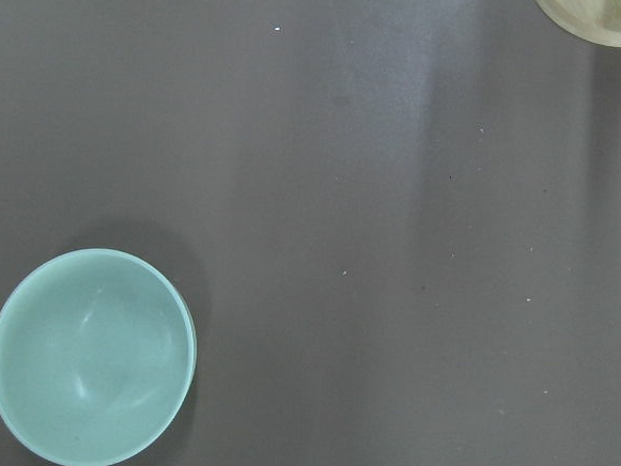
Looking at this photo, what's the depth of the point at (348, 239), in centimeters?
37.2 centimeters
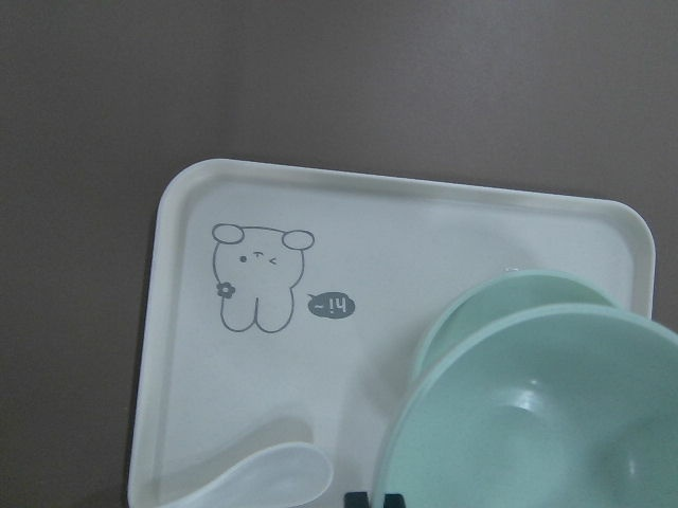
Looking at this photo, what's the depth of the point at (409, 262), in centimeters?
30.3 centimeters
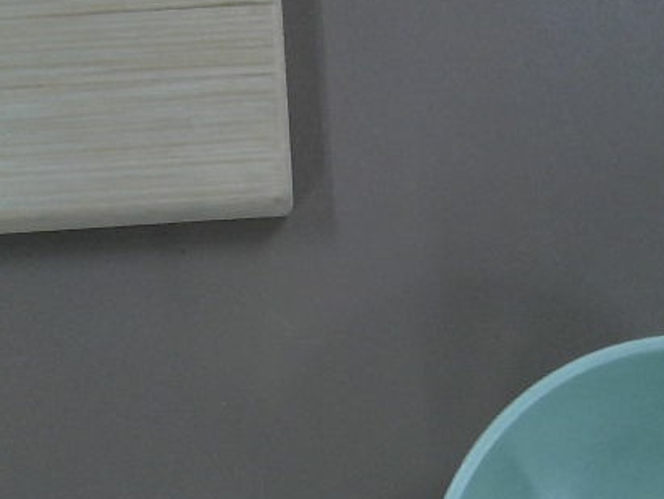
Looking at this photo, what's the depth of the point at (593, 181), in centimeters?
24.3 centimeters
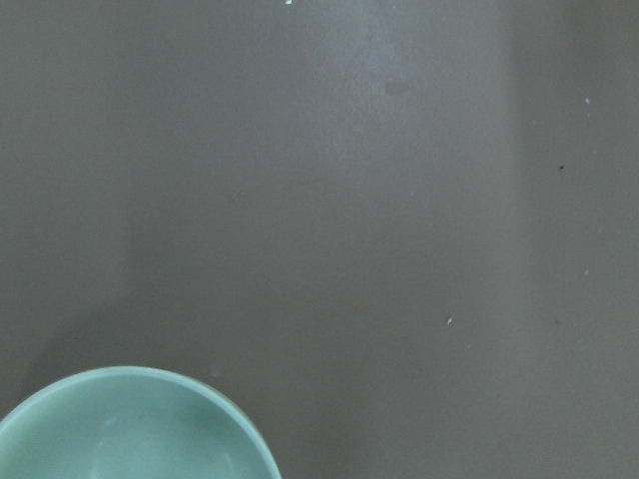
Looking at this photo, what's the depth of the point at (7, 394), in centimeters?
24.1 centimeters
